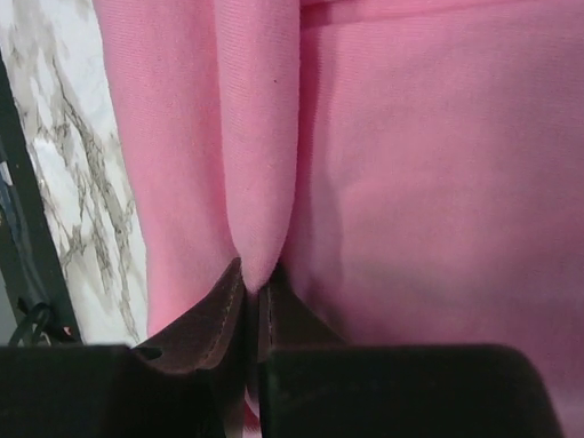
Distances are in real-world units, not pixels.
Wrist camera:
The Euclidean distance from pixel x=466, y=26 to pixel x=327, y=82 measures 3.3cm.
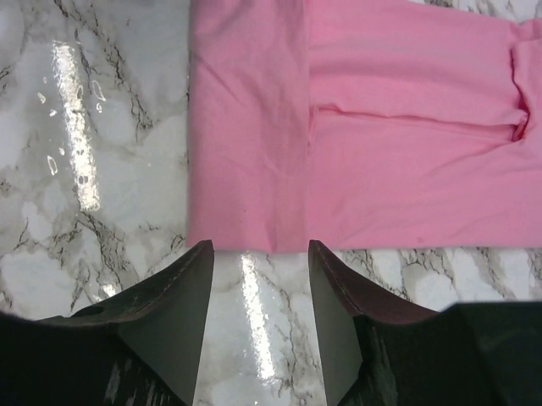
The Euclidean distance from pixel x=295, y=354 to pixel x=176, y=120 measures 20.2cm.
